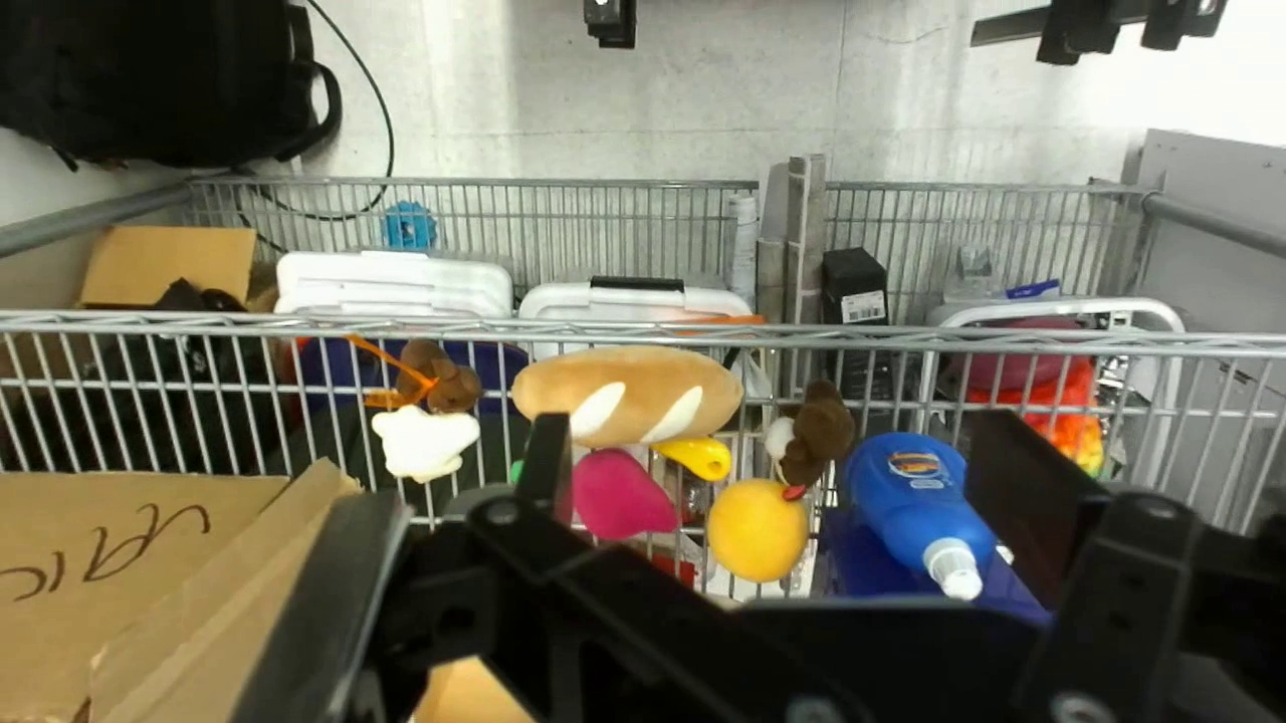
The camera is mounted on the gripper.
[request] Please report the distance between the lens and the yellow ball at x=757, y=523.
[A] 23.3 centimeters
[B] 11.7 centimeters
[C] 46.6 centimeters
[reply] C
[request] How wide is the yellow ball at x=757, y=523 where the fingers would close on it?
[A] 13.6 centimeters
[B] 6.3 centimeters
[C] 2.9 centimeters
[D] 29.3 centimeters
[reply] B
